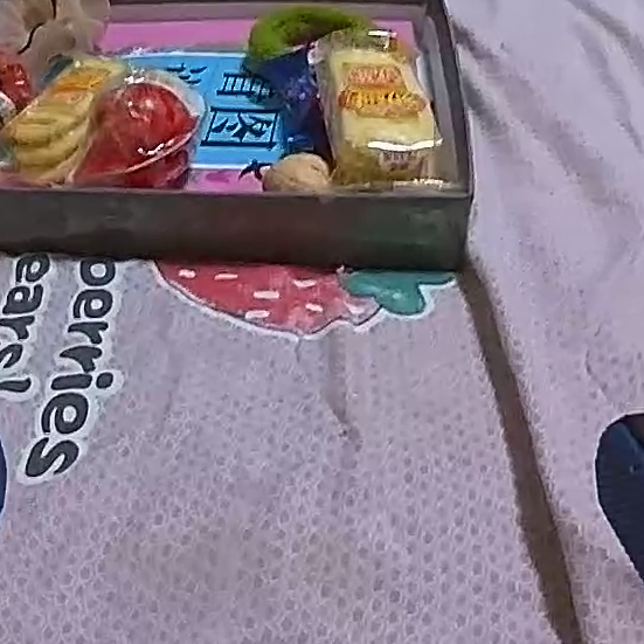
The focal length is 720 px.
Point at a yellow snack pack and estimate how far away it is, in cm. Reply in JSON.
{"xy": [380, 118], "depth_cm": 28.2}
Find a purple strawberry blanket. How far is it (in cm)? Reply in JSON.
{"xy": [314, 635], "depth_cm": 15.9}
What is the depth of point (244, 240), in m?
0.284
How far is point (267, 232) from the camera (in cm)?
28.1
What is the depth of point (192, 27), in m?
0.456
